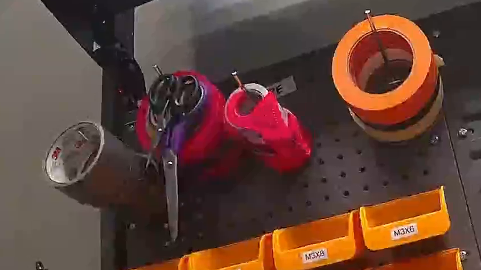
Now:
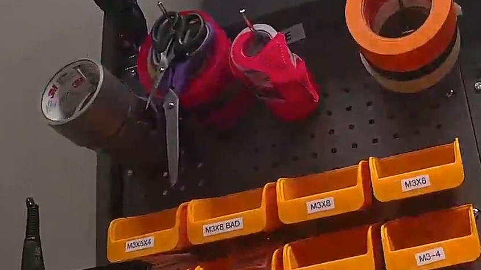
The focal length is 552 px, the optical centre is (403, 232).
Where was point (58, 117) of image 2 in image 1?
[62, 178]
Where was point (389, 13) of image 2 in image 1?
[373, 68]
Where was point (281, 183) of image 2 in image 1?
[277, 234]
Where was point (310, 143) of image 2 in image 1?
[304, 192]
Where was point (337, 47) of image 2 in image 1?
[327, 98]
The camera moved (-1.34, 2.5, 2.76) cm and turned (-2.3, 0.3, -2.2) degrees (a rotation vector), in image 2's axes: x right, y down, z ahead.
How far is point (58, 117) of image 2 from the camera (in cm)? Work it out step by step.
Same point in image 1: (62, 178)
Lens distortion: too large to triangulate
Depth: about 55.7 cm
